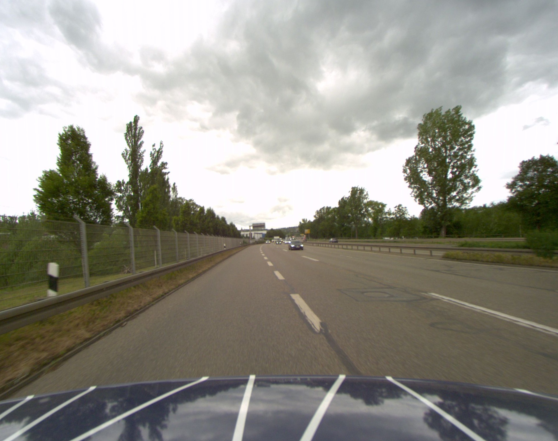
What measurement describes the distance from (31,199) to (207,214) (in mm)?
25172

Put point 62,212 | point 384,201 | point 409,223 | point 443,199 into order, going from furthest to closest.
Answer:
point 384,201 → point 409,223 → point 443,199 → point 62,212

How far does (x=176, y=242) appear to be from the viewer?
1344 cm

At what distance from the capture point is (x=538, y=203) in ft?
117

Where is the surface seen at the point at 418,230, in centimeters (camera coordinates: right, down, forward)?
(3348, 292, 6910)

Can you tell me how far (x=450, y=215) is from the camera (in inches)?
1987

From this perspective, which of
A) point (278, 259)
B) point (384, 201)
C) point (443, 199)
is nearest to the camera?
point (278, 259)

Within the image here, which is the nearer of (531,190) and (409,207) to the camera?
(531,190)

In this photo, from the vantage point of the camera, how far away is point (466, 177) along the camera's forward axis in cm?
5058

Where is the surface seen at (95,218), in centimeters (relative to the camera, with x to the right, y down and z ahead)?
(-743, -6, 1002)

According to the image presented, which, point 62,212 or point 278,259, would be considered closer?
point 62,212

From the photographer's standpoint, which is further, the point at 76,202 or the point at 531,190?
the point at 531,190

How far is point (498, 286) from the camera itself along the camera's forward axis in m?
8.41

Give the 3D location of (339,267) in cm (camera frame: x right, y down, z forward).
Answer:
(287, 242, 1346)

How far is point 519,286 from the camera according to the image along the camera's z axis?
27.5 feet

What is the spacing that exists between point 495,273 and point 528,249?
2959mm

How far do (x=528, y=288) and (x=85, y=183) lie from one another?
15.0 meters

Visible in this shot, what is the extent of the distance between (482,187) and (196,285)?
55.4 m

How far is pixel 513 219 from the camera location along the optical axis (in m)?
47.7

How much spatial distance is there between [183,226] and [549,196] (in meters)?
41.3

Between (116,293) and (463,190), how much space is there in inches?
2427

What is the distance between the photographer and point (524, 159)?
37.7 meters

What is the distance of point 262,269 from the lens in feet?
44.4
